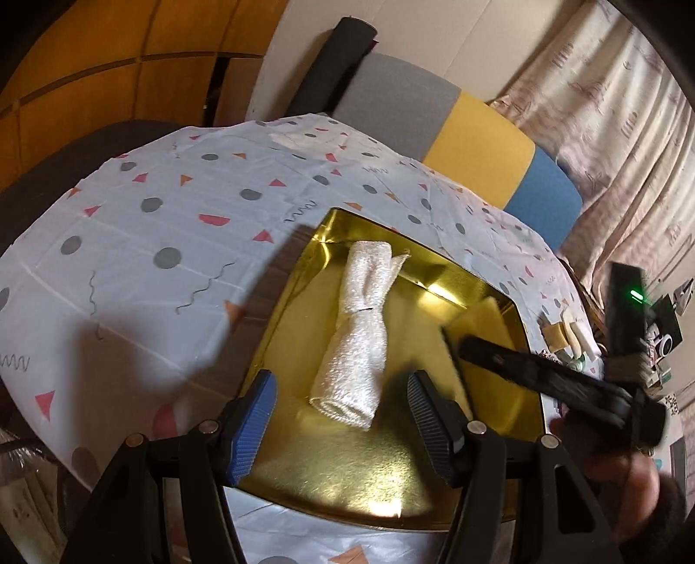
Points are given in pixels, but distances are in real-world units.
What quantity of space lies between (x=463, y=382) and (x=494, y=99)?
1.258m

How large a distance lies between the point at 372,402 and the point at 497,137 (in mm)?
1084

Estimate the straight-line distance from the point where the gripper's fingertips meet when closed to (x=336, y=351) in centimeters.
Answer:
5.9

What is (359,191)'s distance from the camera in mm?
449

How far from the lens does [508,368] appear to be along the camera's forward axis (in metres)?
0.136

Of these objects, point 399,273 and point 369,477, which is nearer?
point 369,477

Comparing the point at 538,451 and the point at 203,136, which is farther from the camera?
the point at 203,136

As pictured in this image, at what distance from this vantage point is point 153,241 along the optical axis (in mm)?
227

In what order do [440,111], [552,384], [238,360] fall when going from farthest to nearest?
[440,111] > [238,360] > [552,384]

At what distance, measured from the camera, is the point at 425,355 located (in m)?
0.269

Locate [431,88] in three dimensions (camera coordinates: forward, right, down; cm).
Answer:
(71.1, 33.5, -80.0)

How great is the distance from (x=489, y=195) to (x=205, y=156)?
98.6 cm

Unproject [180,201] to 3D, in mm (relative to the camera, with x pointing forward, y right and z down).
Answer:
(275, -204, -129)

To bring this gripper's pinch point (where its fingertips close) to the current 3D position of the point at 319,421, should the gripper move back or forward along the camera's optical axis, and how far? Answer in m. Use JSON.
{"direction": "forward", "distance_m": 0.058}

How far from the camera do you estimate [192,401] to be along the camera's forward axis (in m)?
0.160

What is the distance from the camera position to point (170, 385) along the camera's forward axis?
159mm

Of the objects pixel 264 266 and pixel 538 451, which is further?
pixel 264 266

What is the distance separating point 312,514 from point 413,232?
16.36 inches

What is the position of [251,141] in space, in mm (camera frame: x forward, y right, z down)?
(449, -182, -328)

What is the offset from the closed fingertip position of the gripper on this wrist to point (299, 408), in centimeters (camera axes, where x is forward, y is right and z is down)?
(5.9, -3.1, 4.5)

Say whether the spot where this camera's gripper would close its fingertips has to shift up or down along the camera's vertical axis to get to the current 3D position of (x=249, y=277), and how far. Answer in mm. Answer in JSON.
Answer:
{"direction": "up", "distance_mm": 60}

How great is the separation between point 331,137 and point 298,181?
1.126 feet

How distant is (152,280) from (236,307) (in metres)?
0.089

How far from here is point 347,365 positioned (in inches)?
7.11

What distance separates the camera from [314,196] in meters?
0.380

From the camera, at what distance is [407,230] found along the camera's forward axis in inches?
16.63

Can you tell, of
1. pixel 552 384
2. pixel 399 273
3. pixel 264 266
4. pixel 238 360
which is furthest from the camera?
pixel 399 273
